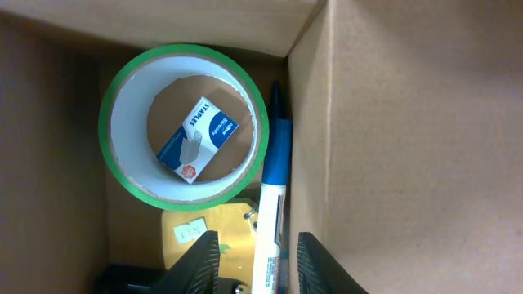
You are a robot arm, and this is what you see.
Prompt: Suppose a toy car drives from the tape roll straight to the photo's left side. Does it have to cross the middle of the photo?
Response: no

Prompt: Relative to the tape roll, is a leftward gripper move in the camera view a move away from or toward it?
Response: toward

